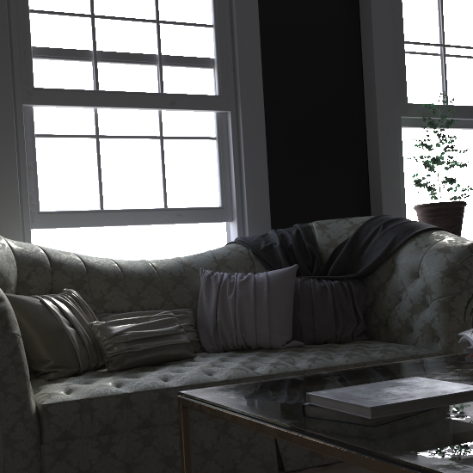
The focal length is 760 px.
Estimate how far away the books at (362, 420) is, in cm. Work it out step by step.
Endpoints: (302, 407), (444, 412)
Physical size ≈ 31.6 cm
Apparent size = √((444 - 302)² + (412 - 407)²) = 142 px
Distance from the camera = focal length · physical size / apparent size = 760 · 31.6 / 142 = 169.1 cm
